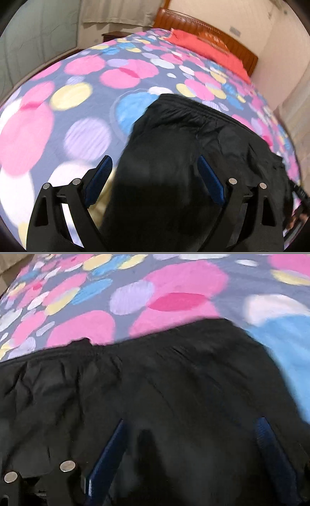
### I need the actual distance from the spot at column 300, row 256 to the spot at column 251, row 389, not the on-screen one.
34 centimetres

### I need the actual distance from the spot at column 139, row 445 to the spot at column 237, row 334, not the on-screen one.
13 centimetres

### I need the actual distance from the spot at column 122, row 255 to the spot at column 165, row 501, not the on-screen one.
58 centimetres

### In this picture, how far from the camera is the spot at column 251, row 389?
15 centimetres

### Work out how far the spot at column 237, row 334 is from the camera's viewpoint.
19 centimetres

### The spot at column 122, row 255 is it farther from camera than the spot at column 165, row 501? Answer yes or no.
Yes

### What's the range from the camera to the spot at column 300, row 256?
29 centimetres

